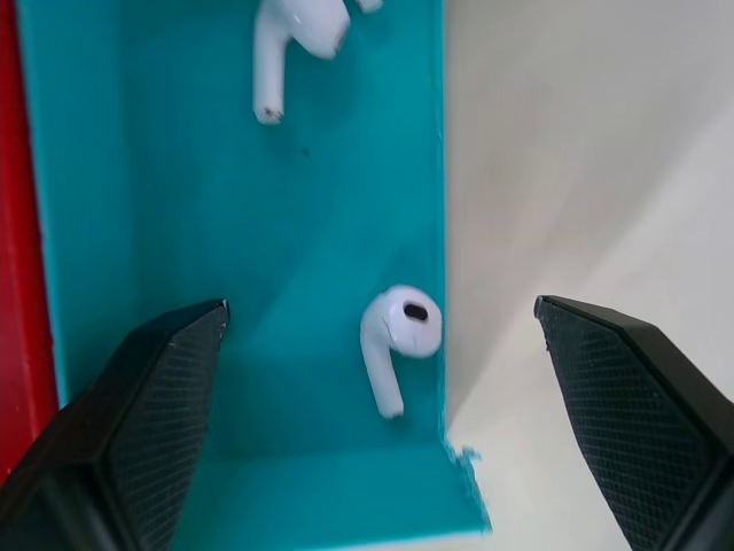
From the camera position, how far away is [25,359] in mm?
77

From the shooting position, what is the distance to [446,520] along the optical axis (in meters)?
0.101

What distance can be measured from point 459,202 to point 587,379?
61 mm

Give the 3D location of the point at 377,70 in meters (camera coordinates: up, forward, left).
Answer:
(0.052, 0.114, -0.005)

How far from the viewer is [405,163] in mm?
118

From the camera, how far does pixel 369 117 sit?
0.378 ft

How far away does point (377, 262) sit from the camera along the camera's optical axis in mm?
119

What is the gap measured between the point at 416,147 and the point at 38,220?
85 mm

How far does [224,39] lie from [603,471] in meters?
0.121

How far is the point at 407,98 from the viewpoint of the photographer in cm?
11.6

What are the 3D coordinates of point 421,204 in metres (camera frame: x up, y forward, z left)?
(0.018, 0.119, -0.017)

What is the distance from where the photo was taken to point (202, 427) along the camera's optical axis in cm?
8.2

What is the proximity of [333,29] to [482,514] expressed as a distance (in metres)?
0.115

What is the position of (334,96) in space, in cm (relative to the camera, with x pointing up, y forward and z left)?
(4.5, 11.3, 0.6)

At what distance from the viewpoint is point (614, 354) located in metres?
0.073

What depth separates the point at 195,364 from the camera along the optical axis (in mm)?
81

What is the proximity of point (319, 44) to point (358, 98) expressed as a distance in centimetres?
1.9

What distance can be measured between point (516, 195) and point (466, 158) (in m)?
0.018
